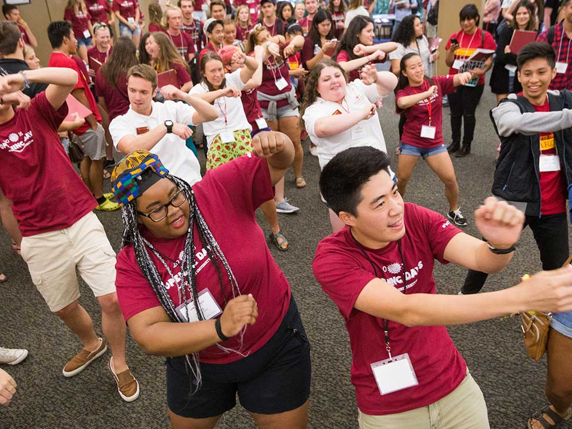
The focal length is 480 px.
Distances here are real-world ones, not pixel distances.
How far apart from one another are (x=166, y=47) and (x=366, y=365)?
4325mm

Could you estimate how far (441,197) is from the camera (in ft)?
15.8

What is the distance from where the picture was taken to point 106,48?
19.8ft

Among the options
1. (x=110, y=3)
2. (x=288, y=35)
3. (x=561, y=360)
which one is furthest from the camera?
(x=110, y=3)

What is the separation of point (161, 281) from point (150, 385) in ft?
4.84

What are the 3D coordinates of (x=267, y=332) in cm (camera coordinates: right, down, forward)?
(-7, 44, 177)

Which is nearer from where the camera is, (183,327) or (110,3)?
(183,327)

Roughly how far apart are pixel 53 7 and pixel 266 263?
10115 mm

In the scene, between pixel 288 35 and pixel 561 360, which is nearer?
pixel 561 360

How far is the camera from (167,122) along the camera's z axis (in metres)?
2.80

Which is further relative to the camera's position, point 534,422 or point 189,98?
point 189,98

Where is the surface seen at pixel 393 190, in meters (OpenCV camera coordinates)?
(0.36, -0.08, 1.57)

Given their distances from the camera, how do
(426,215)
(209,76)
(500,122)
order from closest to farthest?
1. (426,215)
2. (500,122)
3. (209,76)

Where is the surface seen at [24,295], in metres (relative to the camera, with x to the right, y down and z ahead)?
(-2.09, 0.65, 3.81)

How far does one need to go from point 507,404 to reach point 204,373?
5.32ft

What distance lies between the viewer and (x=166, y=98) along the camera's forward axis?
3018mm

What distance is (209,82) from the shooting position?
3923 millimetres

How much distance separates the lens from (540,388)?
8.24 feet

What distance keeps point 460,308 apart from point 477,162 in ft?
15.8

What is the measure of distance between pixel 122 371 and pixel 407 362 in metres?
1.83

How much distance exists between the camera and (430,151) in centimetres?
400

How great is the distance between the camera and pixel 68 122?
3.50 meters

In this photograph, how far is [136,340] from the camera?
1.49 m
